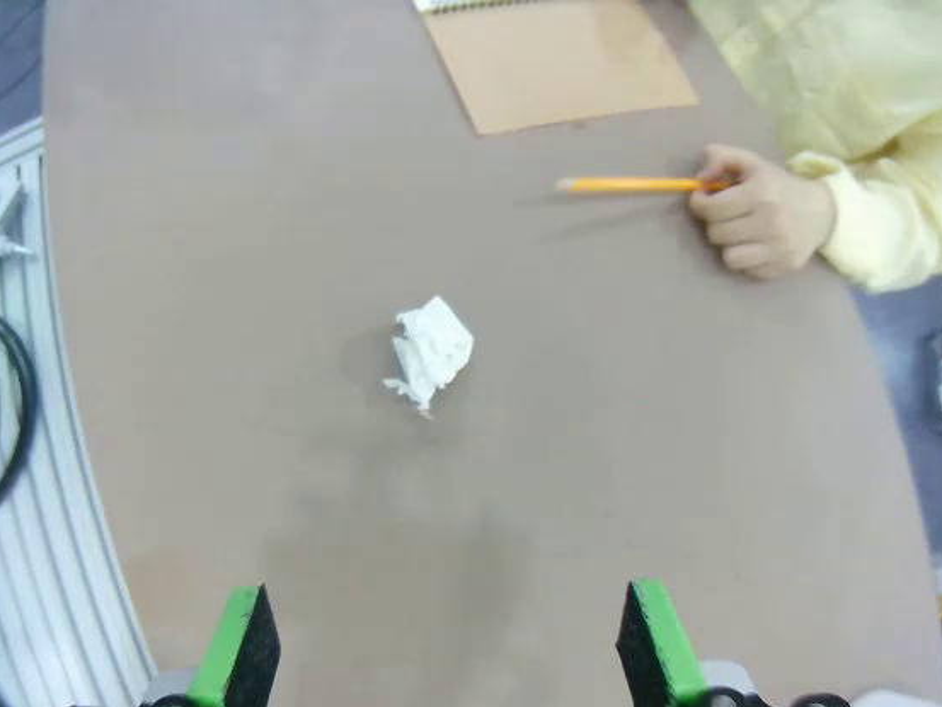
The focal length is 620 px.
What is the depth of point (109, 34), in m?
0.398
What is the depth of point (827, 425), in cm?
42.3
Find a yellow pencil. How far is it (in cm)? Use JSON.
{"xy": [597, 183], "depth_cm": 40.8}
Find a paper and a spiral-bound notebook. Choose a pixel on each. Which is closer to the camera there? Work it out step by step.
Paper: pixel (433, 350), depth ≈ 35.3 cm
Spiral-bound notebook: pixel (528, 63), depth ≈ 43.5 cm
Comparison: 35.3 < 43.5
Answer: paper
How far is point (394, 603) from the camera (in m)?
0.366
